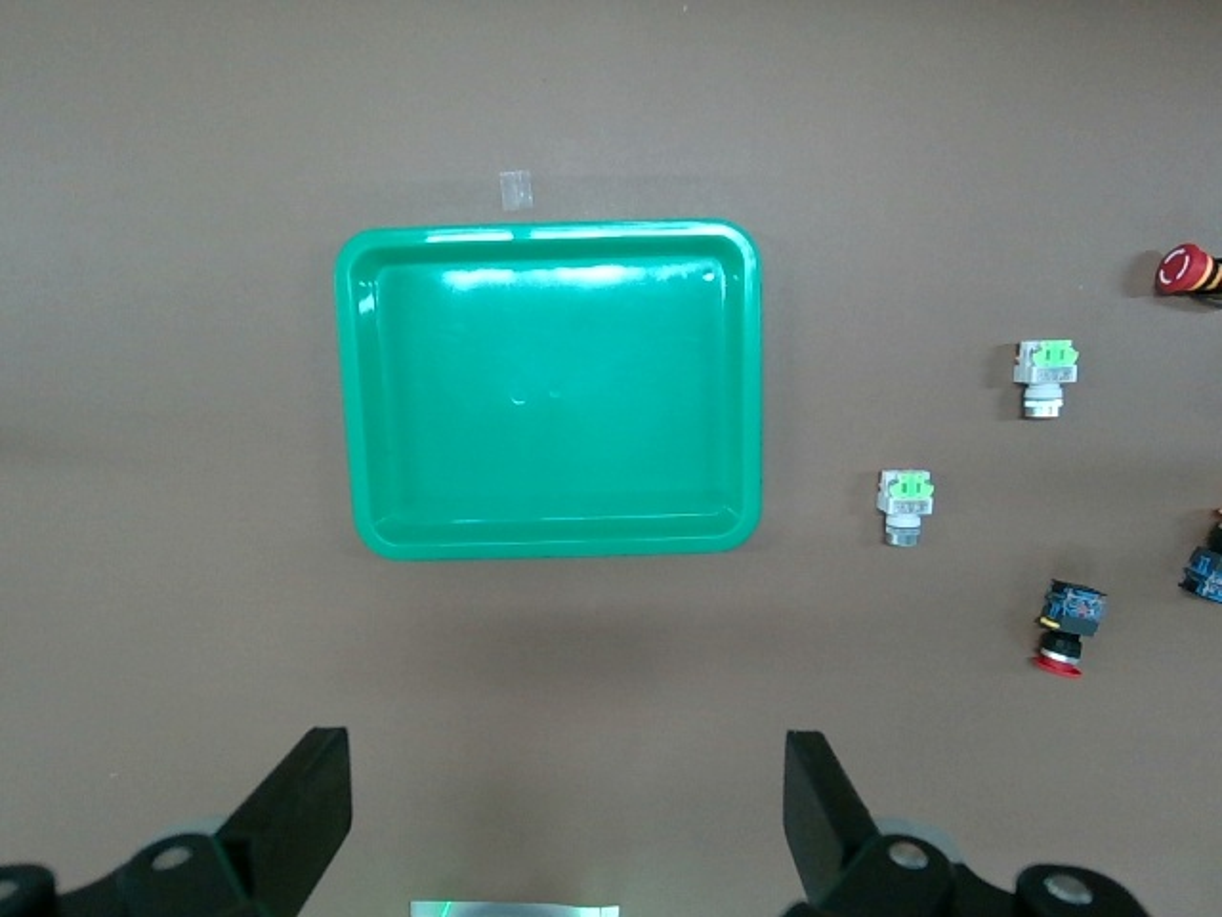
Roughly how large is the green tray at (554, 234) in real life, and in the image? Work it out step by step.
Physical size ≈ 32.7 cm
Opposite edges: (344, 395), (760, 385)
Size in pixels = √((760 - 344)² + (395 - 385)²) = 416 px
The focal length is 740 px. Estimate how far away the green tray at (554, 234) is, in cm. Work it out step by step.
Distance = focal length × physical size / size in pixels = 740 × 32.7 / 416 = 58.2 cm
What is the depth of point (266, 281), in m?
0.599
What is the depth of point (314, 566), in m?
0.646
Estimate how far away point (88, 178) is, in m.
0.583
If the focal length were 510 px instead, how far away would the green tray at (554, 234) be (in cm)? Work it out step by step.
Distance = focal length × physical size / size in pixels = 510 × 32.7 / 416 = 40.1 cm
